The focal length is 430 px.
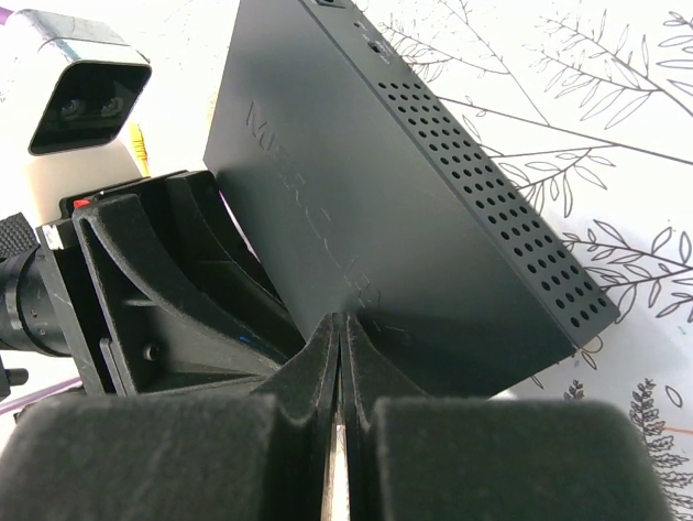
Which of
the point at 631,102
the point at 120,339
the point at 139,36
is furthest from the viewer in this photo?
the point at 139,36

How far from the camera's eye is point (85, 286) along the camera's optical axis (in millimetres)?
160

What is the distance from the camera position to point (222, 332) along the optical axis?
0.152 m

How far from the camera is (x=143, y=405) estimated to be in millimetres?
34

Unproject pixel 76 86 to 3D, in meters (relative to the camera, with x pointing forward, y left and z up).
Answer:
(0.149, 0.094, 0.060)

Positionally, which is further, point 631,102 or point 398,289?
point 398,289

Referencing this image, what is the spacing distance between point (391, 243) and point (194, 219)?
0.317 feet

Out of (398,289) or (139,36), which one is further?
(139,36)

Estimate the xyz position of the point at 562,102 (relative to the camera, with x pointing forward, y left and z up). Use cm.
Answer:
(10.7, -5.3, 3.9)

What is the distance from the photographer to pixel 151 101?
12.58 inches

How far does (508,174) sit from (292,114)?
76mm

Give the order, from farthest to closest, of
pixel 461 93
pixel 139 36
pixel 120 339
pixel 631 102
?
pixel 139 36 → pixel 120 339 → pixel 461 93 → pixel 631 102

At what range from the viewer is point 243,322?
16.3cm

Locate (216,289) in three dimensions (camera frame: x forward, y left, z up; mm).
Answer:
(179, 54, -12)

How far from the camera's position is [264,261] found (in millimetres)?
189

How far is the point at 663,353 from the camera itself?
102 mm

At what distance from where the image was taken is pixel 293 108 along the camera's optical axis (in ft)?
0.490

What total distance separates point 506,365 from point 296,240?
0.297 ft

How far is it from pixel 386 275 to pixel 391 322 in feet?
0.051

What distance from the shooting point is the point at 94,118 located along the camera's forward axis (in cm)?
16.7

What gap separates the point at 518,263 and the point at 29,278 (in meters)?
0.197

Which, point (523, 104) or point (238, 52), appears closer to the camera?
point (523, 104)
